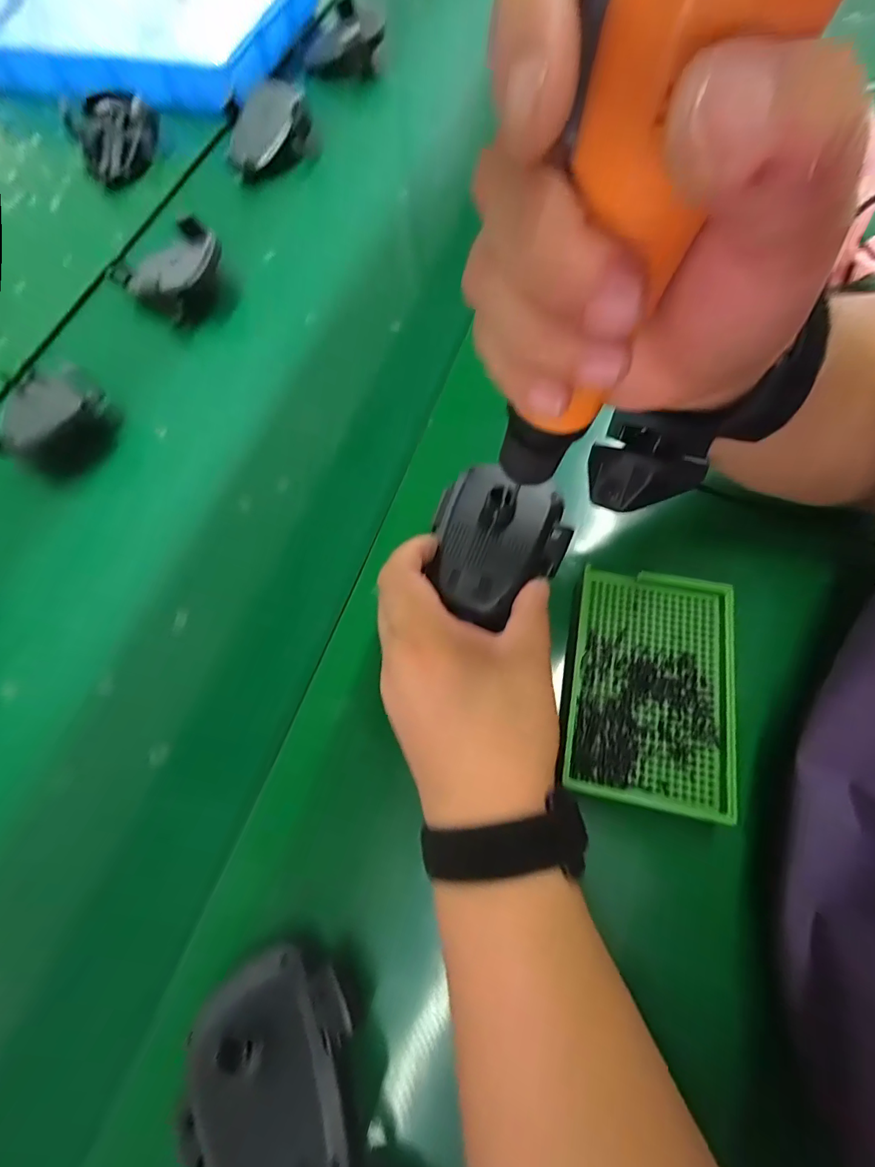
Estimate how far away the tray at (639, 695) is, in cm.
27.7
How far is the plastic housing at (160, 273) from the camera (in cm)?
45.4
